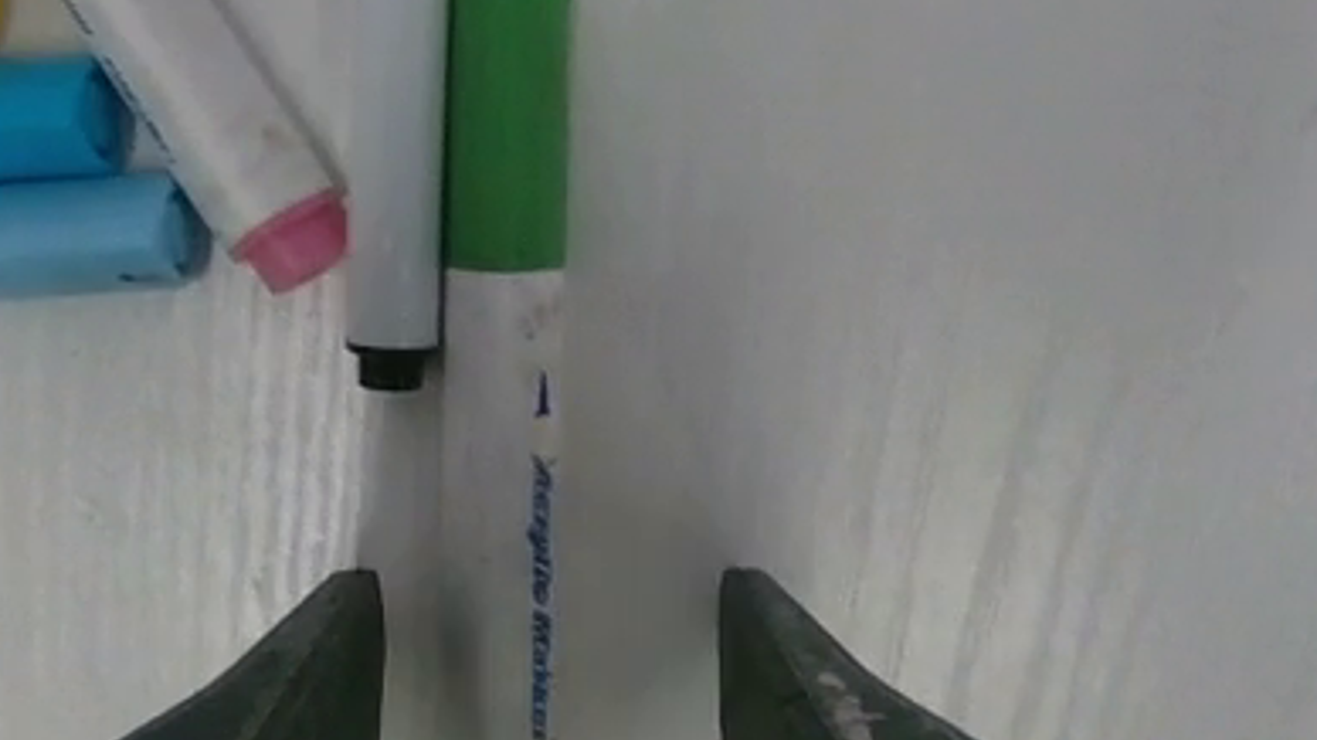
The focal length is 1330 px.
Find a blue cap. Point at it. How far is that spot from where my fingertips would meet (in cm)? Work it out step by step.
Where the fingertips would meet: pixel (545, 600), depth: about 14.9 cm
Blue cap: pixel (15, 242), depth: about 13.4 cm
Ahead = object depth - fingertip depth = 13.4 - 14.9 = -1.5 cm
Right of the fingertips: about -5.4 cm
Down from the fingertips: about -3.8 cm
Straight-line distance = sqrt(ahead^2 + right^2 + down^2) = sqrt((-1.5)^2 + (-5.4)^2 + (-3.8)^2) = 6.8 cm
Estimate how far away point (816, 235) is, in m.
0.14
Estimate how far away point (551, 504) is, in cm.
14.3
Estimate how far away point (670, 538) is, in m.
0.15
